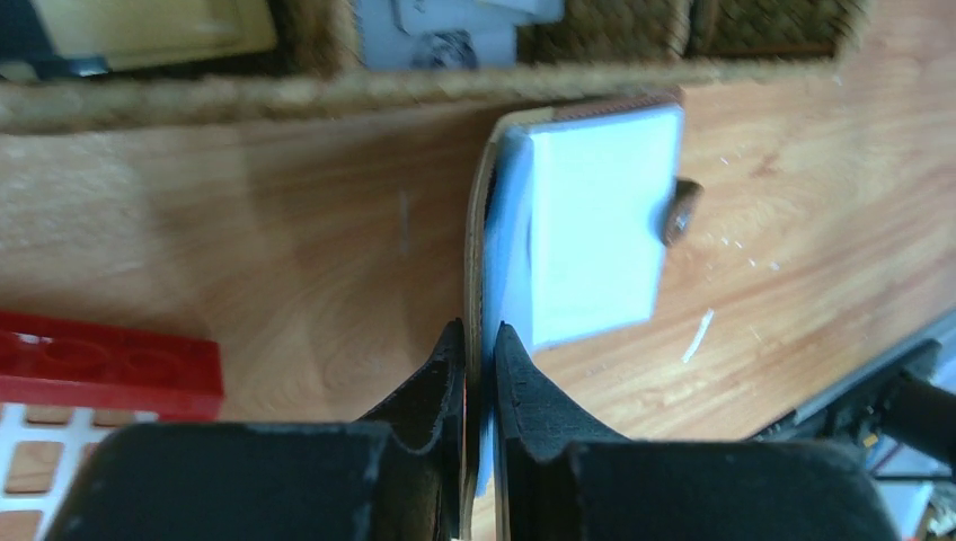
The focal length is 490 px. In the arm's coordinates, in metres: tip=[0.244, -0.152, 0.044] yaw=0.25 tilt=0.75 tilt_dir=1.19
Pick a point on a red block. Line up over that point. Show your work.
Red block: pixel (74, 363)
Where the gripper would land: (432, 294)
Gap right in the picture ≈ -0.101 m
Gap up in the picture ≈ 0.006 m (measured in the arm's xy plane; from this camera angle, the point appears below the landing spot)
Picture right, in the arm's axes = (cos(yaw), sin(yaw)) = (cos(0.25), sin(0.25)) = (0.969, 0.247)
Picture up, in the arm's axes = (-sin(yaw), cos(yaw)) = (-0.247, 0.969)
Move = gap right × picture right + gap up × picture up = -0.101 × (0.969, 0.247) + 0.006 × (-0.247, 0.969) = (-0.099, -0.019) m
Goal = tip + move = (0.244, -0.152) + (-0.099, -0.019) = (0.145, -0.171) m
Length of the move = √((-0.099)² + (-0.019)²) = 0.101 m
Lined up already (within 0.02 m)? 0.101 ≥ 0.02, so no
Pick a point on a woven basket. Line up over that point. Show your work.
Woven basket: pixel (626, 45)
Where the gripper would land: (432, 294)
Gap right in the picture ≈ 0.057 m
Gap up in the picture ≈ 0.087 m
Picture right, in the arm's axes = (cos(yaw), sin(yaw)) = (cos(0.25), sin(0.25)) = (0.969, 0.247)
Picture up, in the arm's axes = (-sin(yaw), cos(yaw)) = (-0.247, 0.969)
Move = gap right × picture right + gap up × picture up = 0.057 × (0.969, 0.247) + 0.087 × (-0.247, 0.969) = (0.034, 0.098) m
Goal = tip + move = (0.244, -0.152) + (0.034, 0.098) = (0.278, -0.054) m
Length of the move = √(0.034² + 0.098²) = 0.104 m
Lined up already (within 0.02 m)? 0.104 ≥ 0.02, so no
